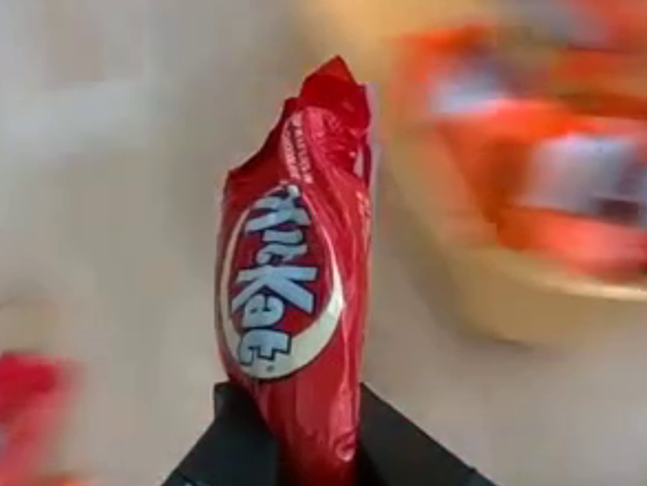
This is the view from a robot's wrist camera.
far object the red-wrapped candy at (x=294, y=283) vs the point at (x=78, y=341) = The point at (x=78, y=341).
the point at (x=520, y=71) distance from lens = 0.262 metres.
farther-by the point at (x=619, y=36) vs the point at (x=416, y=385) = 0.044 metres.
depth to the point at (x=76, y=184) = 0.276 metres.
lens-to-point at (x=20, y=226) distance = 0.266 metres.
